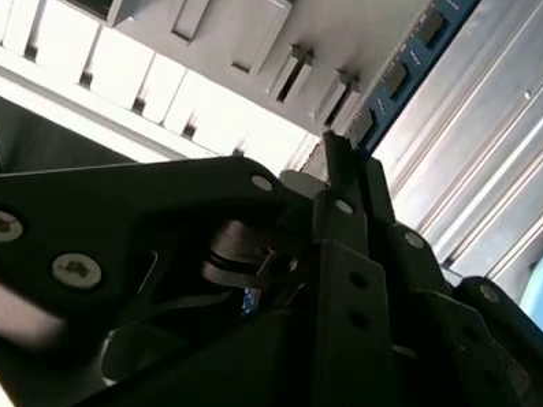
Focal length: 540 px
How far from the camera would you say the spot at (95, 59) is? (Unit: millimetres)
387 millimetres
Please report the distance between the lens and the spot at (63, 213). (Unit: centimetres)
8.5 centimetres
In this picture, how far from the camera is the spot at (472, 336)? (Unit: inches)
3.7 inches
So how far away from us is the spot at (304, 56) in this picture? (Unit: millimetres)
357 millimetres
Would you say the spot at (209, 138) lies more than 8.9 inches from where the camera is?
yes
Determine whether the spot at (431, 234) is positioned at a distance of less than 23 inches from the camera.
yes
